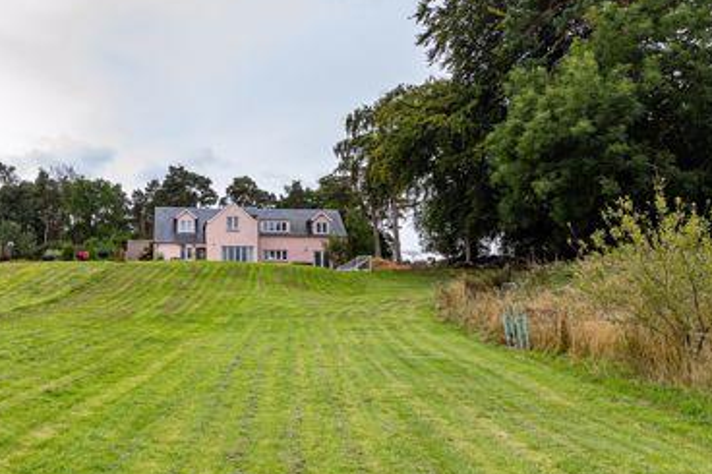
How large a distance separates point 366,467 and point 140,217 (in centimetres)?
7412

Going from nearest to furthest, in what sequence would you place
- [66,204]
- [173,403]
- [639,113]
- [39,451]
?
[39,451] → [173,403] → [639,113] → [66,204]

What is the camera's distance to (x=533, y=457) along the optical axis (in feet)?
21.1

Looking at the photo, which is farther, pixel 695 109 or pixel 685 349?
pixel 695 109

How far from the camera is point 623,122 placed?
72.0 feet

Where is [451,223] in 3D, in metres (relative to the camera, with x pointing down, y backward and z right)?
(-0.77, -33.64, 4.64)

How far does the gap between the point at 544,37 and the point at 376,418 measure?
2633 centimetres

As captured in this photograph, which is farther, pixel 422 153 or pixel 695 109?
pixel 422 153

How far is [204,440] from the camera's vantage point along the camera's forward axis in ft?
20.1

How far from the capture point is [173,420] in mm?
6797

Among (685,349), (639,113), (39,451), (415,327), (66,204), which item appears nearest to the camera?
(39,451)

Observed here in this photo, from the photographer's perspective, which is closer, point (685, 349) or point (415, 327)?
point (685, 349)

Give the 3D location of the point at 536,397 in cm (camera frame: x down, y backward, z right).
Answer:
(229, -940, 243)

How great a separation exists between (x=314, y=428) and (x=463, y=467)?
5.83 ft

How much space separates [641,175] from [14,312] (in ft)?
71.0

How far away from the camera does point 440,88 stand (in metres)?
33.3

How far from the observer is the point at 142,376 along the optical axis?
925 centimetres

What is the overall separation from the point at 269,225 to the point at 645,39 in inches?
1333

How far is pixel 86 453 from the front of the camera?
5328 millimetres

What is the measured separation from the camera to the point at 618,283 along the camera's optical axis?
11.8 meters

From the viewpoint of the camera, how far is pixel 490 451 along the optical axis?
653 centimetres

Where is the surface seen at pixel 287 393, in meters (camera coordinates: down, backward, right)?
(2.30, -8.75, -1.10)

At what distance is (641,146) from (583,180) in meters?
2.56
